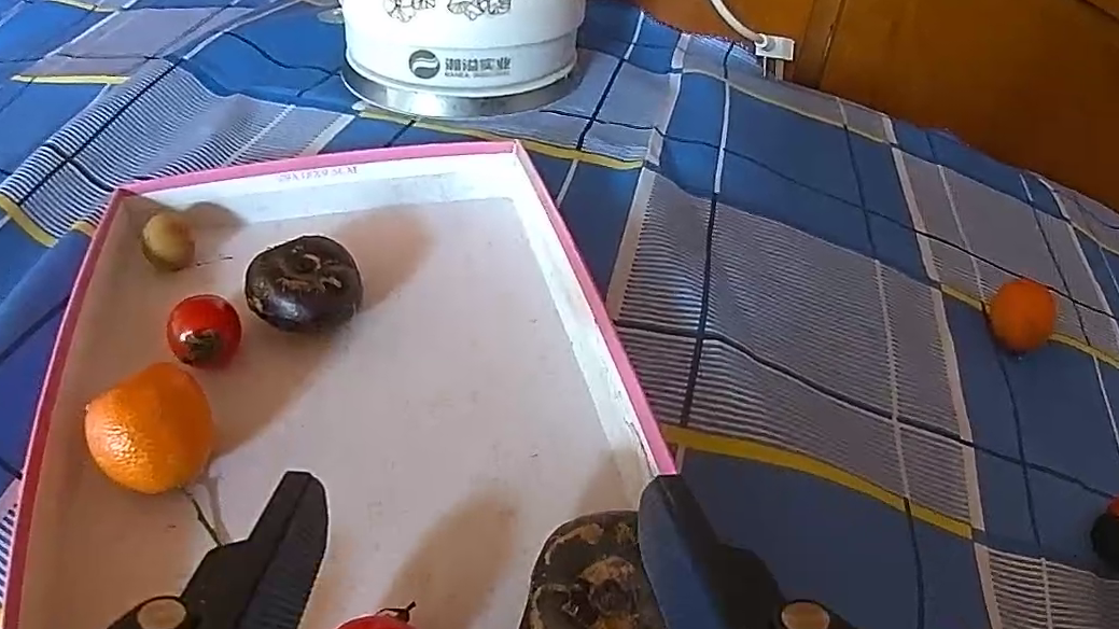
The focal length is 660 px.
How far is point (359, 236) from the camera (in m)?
0.285
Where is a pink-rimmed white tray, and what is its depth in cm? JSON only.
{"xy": [592, 304], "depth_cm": 22.2}
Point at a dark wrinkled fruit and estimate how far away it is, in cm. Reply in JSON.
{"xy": [597, 618], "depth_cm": 14.7}
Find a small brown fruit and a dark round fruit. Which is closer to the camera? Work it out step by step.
Small brown fruit: at (167, 239), depth ≈ 25.3 cm
Dark round fruit: at (303, 282), depth ≈ 22.8 cm
Comparison: 22.8 < 25.3
Closer: dark round fruit
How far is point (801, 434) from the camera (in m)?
0.219
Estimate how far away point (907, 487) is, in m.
0.206
